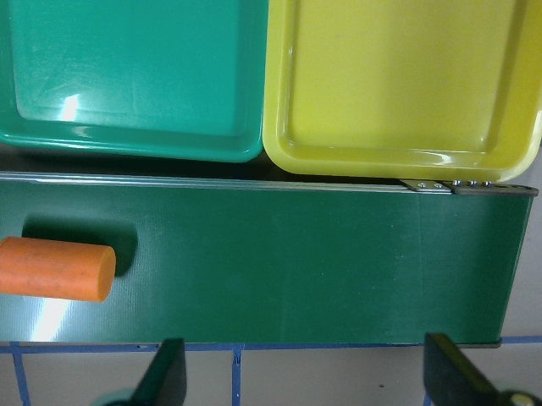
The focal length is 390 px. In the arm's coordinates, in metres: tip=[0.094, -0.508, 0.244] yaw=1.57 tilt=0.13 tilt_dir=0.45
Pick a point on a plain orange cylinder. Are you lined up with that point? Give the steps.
Plain orange cylinder: at (44, 268)
Where the gripper would land: (274, 224)
Error right in the picture: about -0.178 m
Error up in the picture: about -0.019 m
Picture right, in the arm's axes = (cos(yaw), sin(yaw)) = (cos(1.57), sin(1.57)) = (0.001, 1.000)
Picture up, in the arm's axes = (-sin(yaw), cos(yaw)) = (-1.000, 0.001)
Move = error right * picture right + error up * picture up = -0.178 * (0.001, 1.000) + (-0.019) * (-1.000, 0.001) = (0.019, -0.178) m
Target = tip + move = (0.094, -0.508) + (0.019, -0.178) = (0.113, -0.686) m
Distance to move = sqrt(0.019^2 + (-0.178)^2) = 0.179 m
Lined up (within 0.02 m)? 0.179 >= 0.02, so no
